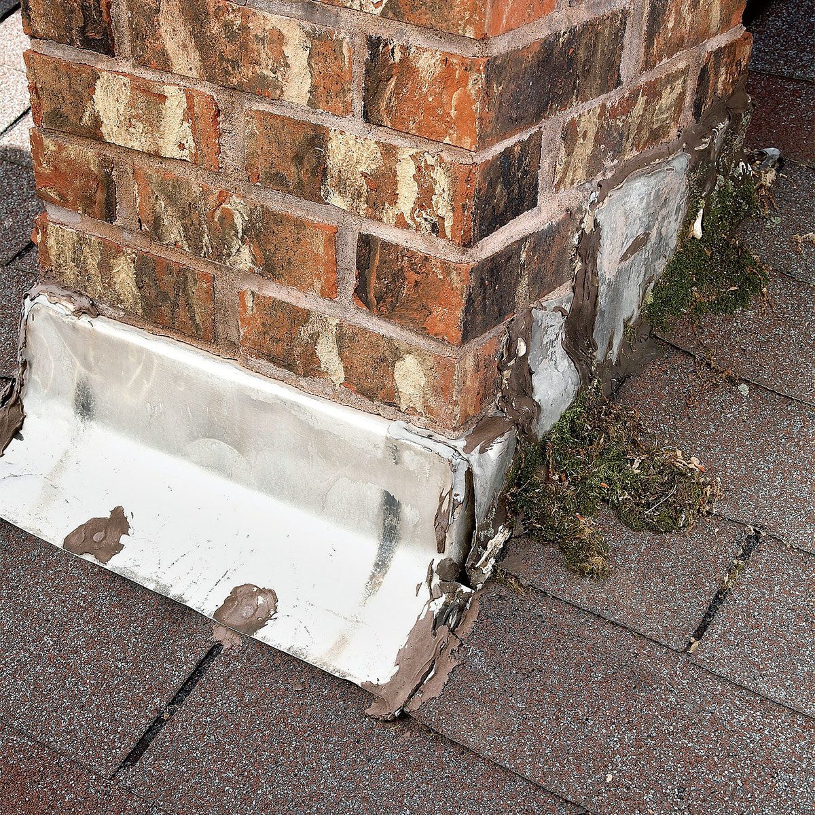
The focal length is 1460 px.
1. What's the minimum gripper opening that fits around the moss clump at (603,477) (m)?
Somewhere near 0.19 m.
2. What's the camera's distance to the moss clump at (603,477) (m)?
1.33 m.
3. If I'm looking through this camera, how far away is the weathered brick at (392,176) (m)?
Depth: 1.17 m.
